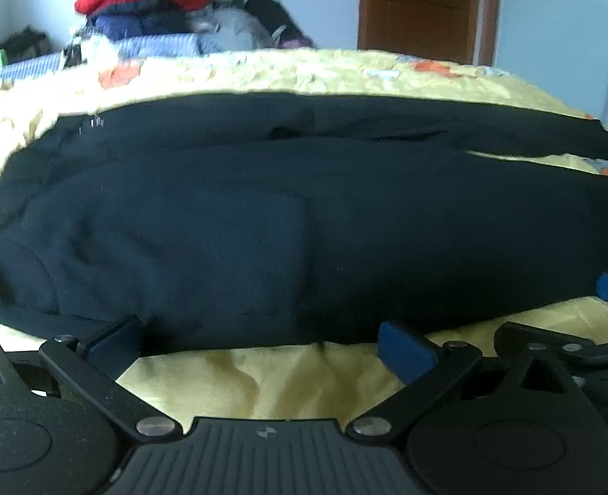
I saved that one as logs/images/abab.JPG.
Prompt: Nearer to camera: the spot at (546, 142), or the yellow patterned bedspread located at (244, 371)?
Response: The yellow patterned bedspread located at (244, 371).

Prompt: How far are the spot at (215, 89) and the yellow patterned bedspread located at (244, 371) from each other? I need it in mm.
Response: 393 millimeters.

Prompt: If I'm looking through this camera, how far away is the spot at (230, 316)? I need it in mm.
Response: 156 millimeters.

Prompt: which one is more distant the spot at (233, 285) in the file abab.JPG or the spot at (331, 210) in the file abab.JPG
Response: The spot at (331, 210) in the file abab.JPG.

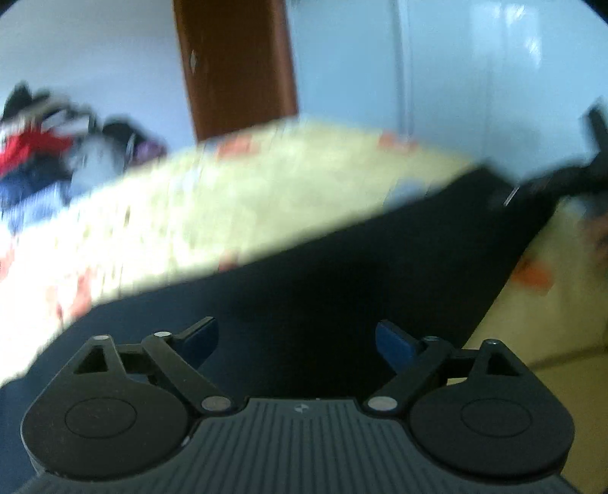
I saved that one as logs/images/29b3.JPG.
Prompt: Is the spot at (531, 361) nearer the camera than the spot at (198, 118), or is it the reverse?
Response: The spot at (531, 361).

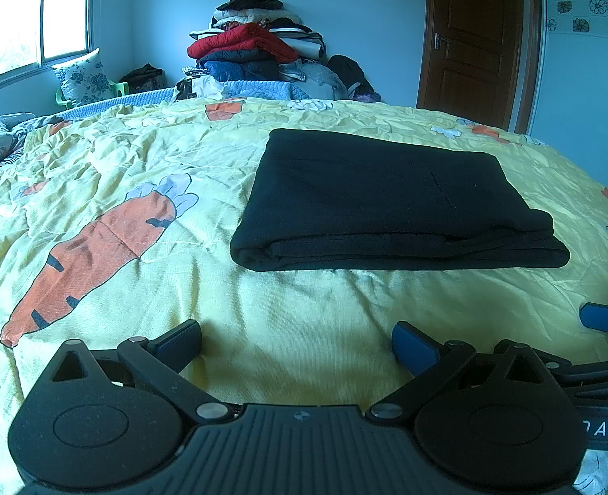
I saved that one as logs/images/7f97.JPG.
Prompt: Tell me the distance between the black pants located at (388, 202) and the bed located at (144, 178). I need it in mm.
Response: 258 millimeters.

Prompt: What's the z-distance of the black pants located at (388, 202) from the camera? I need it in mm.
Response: 204 millimeters.

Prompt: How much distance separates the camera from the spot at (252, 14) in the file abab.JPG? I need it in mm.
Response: 1996 millimeters.

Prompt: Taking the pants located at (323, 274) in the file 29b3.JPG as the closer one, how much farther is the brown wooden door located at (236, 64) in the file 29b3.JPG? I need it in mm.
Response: 1869 millimeters.

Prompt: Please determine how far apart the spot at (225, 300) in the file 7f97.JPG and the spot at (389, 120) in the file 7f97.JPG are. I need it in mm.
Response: 485 millimeters.

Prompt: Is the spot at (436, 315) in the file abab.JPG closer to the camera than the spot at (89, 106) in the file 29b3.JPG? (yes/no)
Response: Yes.

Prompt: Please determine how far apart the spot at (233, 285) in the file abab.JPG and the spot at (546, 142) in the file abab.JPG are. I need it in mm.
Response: 362 millimeters.

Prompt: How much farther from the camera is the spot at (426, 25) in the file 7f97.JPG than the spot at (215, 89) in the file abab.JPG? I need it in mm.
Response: 1386 millimeters.

